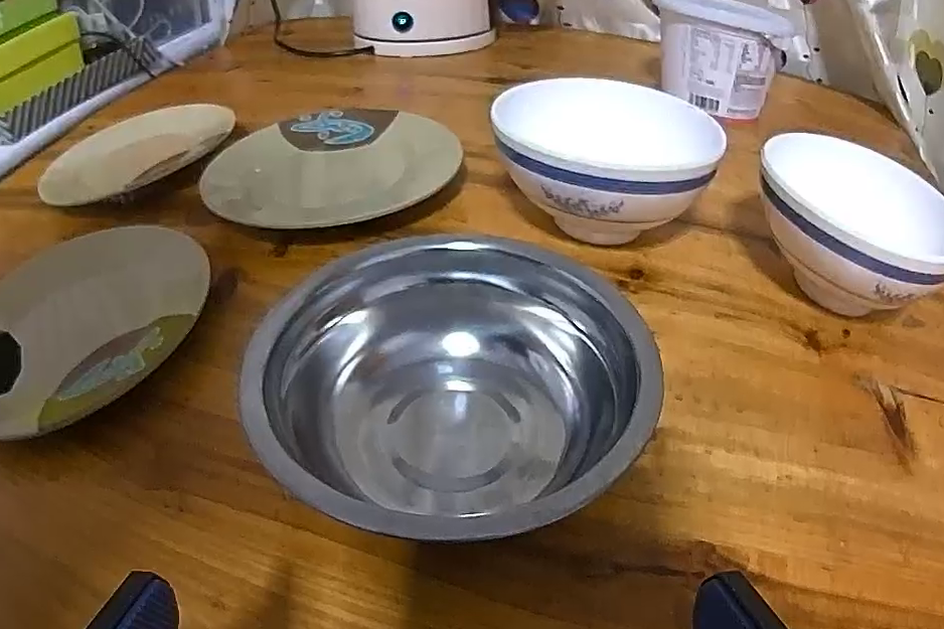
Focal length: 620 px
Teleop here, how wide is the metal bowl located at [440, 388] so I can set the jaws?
12.6 cm.
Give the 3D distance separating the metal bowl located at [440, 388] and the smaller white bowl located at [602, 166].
11.1 cm.
